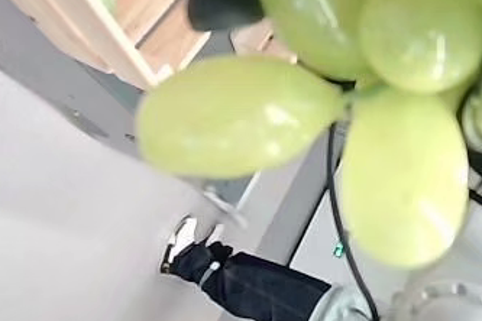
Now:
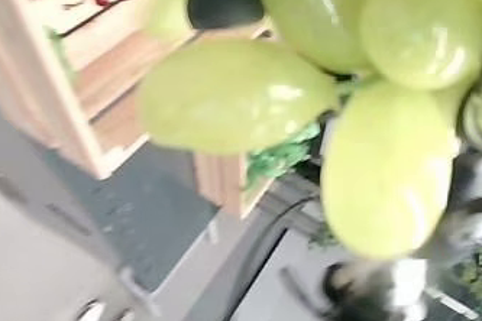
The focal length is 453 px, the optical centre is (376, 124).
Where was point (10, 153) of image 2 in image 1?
[79, 89]
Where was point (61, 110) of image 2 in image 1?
[102, 34]
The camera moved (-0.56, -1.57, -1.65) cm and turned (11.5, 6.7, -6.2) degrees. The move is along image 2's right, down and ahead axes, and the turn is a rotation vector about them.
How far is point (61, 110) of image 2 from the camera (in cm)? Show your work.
Match in image 1: (102, 34)
Lens distortion: small
Without the rotation = (102, 34) rotated by (-11.5, -6.7, 6.2) degrees = (40, 89)
Shift in x = 40 − 61 = -21 px
Pixels from centre = 40 − 376 = -336 px
Depth = (focal length × move right − pixels from centre × move ahead) ÷ shift = (453 × (-0.56) − (-336) × (-1.65)) ÷ (-21) = (-253.68 − 554.4) ÷ (-21) = -808.08 ÷ (-21) = 38.5 cm
